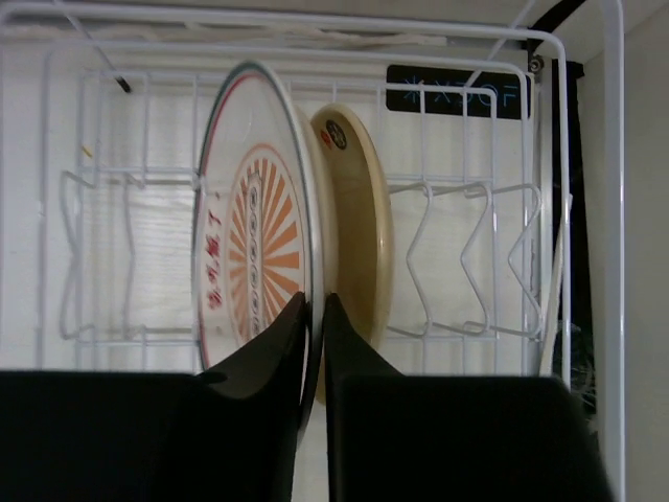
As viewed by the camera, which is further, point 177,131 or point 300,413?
point 177,131

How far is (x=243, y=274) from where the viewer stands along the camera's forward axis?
209 millimetres

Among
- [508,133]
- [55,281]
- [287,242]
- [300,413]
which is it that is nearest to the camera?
[300,413]

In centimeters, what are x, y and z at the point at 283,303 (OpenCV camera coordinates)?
(-2.1, 1.9, 17.1)

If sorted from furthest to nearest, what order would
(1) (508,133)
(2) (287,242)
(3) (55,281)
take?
(1) (508,133)
(3) (55,281)
(2) (287,242)

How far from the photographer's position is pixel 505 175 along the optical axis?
0.990ft

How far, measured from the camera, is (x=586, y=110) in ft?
1.029

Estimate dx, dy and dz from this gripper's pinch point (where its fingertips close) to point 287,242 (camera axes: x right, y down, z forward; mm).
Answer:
(-13, -23, 19)

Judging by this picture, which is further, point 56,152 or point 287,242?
point 56,152

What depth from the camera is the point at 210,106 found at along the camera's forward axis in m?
0.286

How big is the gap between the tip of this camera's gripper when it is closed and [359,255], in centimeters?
2.7

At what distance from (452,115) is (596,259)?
157 millimetres

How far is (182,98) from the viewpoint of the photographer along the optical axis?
0.285 metres

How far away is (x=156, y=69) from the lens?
11.10 inches

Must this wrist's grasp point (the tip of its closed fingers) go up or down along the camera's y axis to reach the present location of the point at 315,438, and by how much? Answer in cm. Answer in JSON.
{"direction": "down", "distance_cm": 11.3}

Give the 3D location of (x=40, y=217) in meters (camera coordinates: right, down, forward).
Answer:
(-0.202, -0.028, 0.277)

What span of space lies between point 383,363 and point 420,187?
0.229 meters

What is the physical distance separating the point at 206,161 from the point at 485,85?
20.8 cm

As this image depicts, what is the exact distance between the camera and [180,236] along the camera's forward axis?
11.20 inches

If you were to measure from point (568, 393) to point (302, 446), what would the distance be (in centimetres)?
28.9

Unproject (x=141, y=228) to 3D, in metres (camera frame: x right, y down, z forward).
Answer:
(-0.134, -0.020, 0.283)

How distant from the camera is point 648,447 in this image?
28.5 centimetres

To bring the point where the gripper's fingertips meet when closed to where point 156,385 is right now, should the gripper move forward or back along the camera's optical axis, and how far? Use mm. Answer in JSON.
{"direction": "back", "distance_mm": 114}

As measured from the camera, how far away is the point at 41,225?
277 mm

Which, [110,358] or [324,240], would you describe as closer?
[324,240]

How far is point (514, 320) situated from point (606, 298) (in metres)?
0.075

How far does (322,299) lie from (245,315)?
0.287 feet
